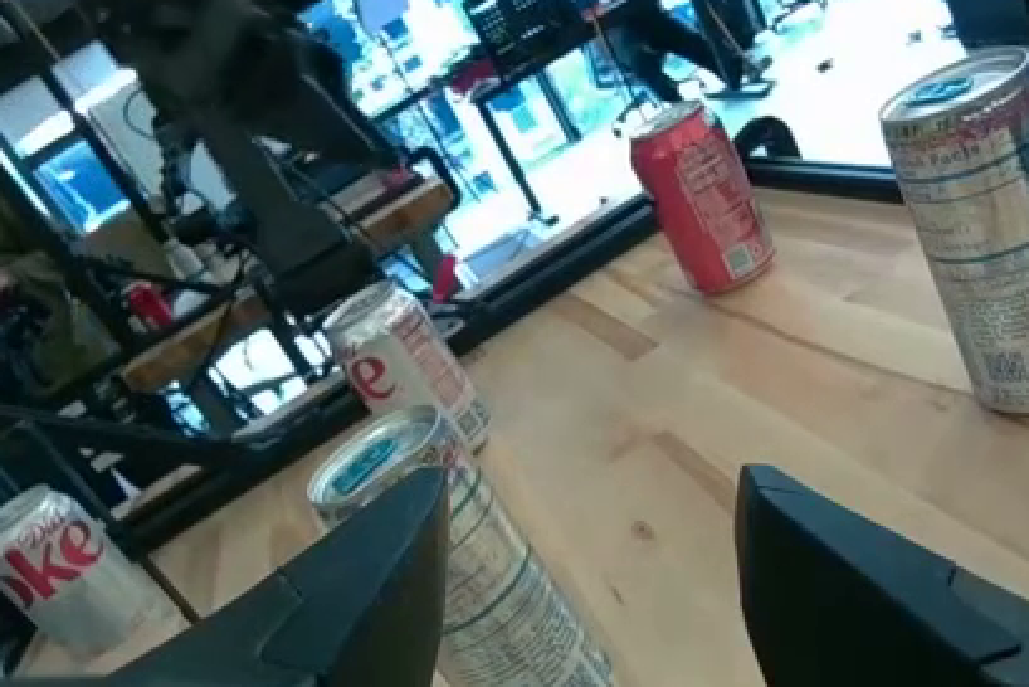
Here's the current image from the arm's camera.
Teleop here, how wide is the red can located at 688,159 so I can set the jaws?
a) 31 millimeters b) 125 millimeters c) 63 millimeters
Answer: c) 63 millimeters
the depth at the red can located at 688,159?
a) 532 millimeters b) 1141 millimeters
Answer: a) 532 millimeters
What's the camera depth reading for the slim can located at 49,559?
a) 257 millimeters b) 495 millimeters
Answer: b) 495 millimeters
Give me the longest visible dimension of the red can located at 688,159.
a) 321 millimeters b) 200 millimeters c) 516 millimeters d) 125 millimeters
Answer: d) 125 millimeters
